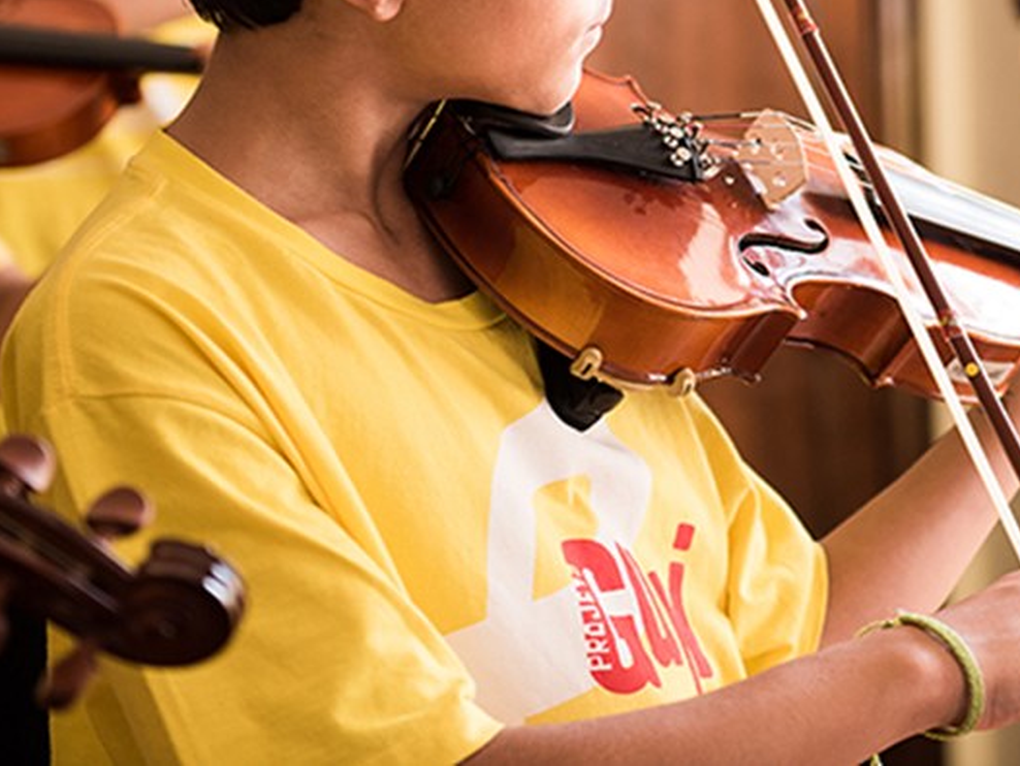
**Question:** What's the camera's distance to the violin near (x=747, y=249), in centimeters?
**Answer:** 185.7cm.

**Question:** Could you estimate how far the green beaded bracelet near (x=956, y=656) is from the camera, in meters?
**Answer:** 1.644m.

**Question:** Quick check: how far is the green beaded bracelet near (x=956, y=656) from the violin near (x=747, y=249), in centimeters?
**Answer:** 31.2cm.

